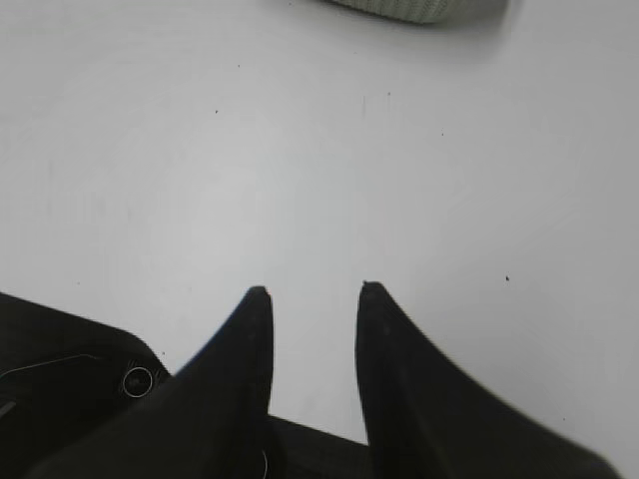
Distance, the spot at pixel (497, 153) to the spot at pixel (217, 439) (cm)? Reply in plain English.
approx 35.3 centimeters
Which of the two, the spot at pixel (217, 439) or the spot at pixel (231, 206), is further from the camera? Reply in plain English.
The spot at pixel (231, 206).
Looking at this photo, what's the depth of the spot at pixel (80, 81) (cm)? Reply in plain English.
38.1 centimeters.
